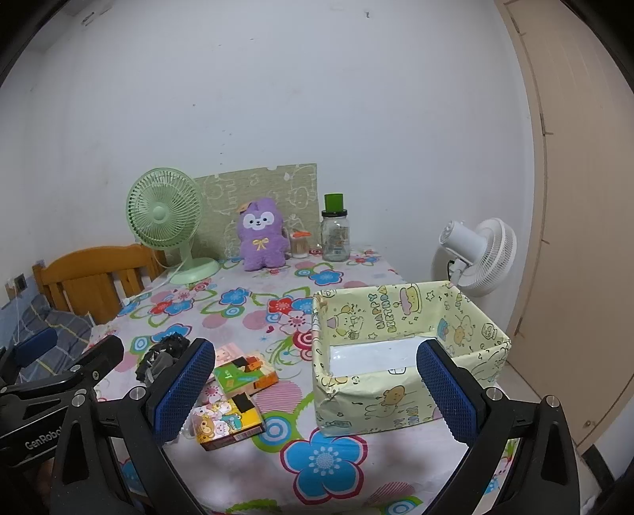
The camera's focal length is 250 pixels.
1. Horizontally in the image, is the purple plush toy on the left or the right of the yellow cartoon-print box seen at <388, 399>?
Left.
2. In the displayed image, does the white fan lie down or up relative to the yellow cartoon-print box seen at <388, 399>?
Up.
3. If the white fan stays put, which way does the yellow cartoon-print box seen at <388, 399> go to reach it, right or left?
Right.
